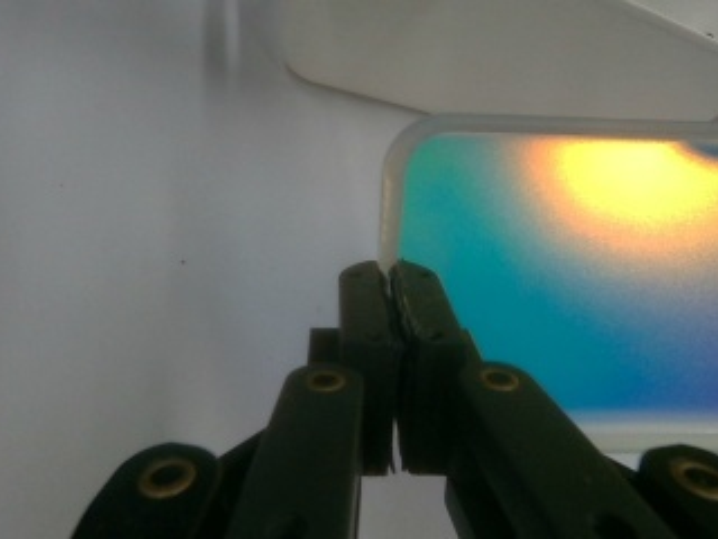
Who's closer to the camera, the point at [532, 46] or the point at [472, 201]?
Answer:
the point at [472, 201]
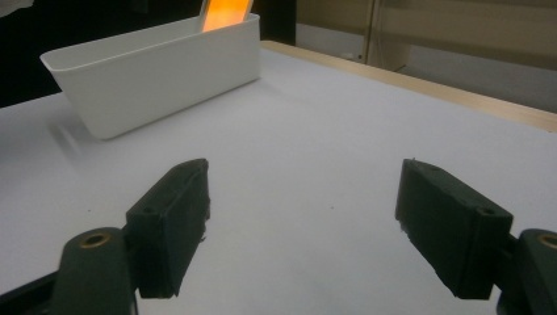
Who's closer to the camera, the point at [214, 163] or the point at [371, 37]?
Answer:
the point at [214, 163]
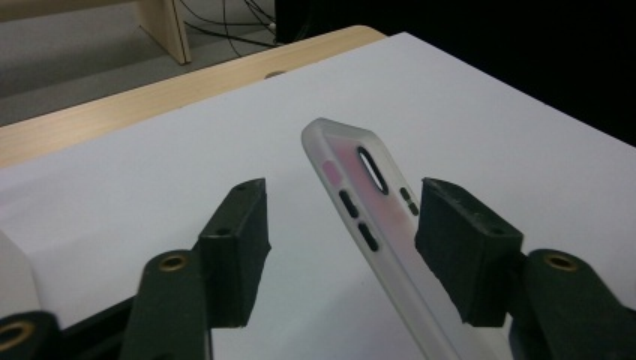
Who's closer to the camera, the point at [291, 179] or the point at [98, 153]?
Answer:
the point at [291, 179]
